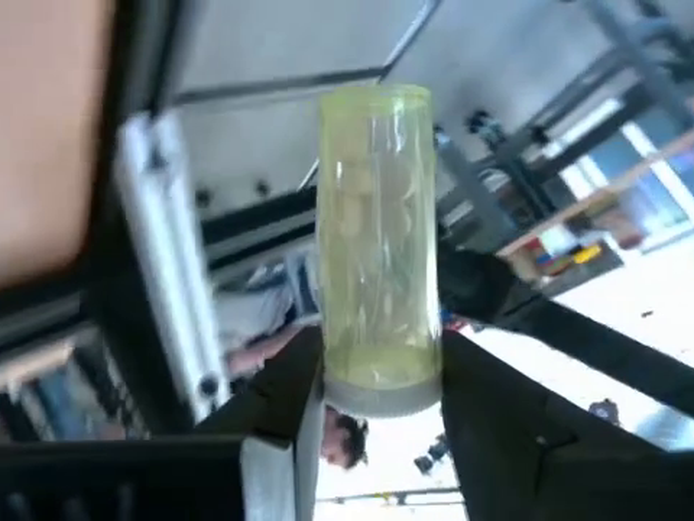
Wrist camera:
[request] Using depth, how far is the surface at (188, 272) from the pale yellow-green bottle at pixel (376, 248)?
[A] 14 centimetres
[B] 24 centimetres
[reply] A
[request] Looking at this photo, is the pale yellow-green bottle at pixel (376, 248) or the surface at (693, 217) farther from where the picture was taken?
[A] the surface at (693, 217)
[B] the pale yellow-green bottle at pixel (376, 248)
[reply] A
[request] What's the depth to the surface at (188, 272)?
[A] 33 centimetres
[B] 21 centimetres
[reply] B
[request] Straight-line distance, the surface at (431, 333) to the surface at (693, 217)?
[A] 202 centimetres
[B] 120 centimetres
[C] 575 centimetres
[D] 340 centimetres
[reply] D
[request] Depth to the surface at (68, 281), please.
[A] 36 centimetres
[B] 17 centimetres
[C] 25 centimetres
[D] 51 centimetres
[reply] C
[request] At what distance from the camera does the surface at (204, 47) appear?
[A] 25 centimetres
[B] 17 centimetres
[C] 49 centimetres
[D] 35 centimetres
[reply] B
